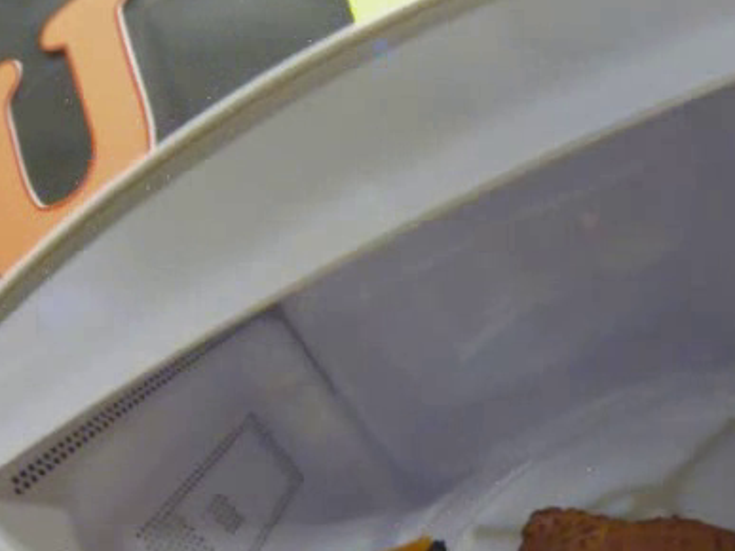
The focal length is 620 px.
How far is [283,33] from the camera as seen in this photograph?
508 mm

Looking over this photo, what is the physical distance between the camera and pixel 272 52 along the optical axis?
0.511 metres

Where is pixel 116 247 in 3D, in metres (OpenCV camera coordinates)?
(-0.045, -0.006, 0.101)

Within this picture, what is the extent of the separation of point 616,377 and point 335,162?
1.071 ft

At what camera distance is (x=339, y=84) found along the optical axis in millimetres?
84

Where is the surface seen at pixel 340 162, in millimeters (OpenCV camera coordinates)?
(-4, -18, 87)

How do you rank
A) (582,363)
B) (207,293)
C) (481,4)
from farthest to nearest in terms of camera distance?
(582,363)
(207,293)
(481,4)

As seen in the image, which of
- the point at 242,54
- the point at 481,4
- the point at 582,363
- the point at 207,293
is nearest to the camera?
the point at 481,4

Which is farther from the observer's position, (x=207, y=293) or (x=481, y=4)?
(x=207, y=293)

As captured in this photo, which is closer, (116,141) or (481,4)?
(481,4)

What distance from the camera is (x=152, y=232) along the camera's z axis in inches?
3.85

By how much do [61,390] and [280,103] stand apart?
0.078m

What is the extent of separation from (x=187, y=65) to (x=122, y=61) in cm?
8.2

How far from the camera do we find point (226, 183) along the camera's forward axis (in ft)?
0.302

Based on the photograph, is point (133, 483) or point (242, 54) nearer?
point (133, 483)

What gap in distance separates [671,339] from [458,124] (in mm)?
319

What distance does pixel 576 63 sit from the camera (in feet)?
0.245

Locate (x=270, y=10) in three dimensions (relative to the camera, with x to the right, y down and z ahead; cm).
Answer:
(-10.8, -26.9, 51.0)

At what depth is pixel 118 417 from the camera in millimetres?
223

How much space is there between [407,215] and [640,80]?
1.53 inches

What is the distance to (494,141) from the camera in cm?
8.0

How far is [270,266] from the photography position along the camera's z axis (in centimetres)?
9.4

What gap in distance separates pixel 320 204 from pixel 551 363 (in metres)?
0.312
